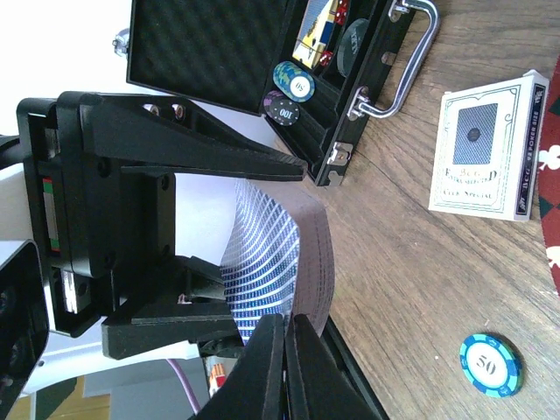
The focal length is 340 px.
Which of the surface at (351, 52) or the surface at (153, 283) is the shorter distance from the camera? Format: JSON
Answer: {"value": "surface at (153, 283)"}
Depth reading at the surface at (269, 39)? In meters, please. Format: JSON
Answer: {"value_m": 0.496}
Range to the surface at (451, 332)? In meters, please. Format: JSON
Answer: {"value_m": 0.264}
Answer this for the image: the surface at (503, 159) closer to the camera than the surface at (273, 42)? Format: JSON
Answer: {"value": true}
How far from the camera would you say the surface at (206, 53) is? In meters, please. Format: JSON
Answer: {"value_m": 0.496}
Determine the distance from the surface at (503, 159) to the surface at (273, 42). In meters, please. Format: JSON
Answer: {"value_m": 0.386}
